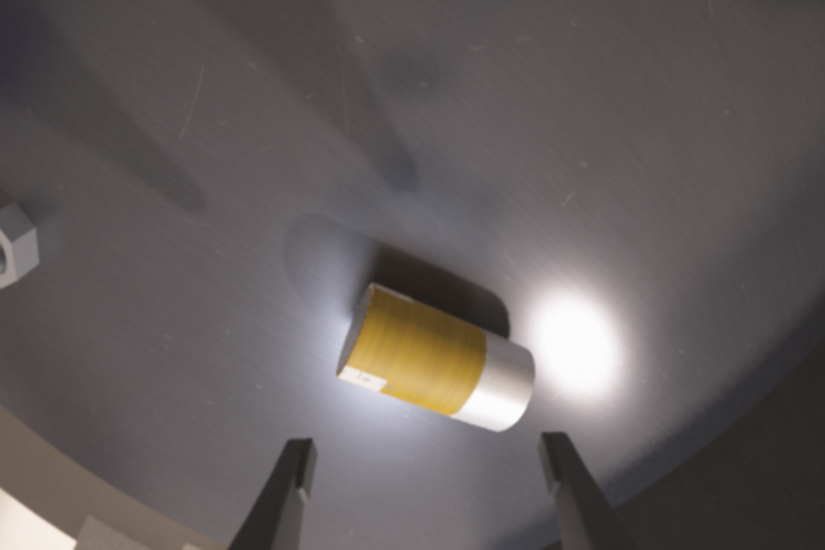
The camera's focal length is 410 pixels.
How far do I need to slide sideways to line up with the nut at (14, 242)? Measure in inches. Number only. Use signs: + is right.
-7

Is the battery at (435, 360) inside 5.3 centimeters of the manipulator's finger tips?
Yes.

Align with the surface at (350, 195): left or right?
left

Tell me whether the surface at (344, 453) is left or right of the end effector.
left

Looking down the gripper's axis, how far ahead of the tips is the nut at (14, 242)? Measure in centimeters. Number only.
4

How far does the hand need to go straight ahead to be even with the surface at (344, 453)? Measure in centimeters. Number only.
6

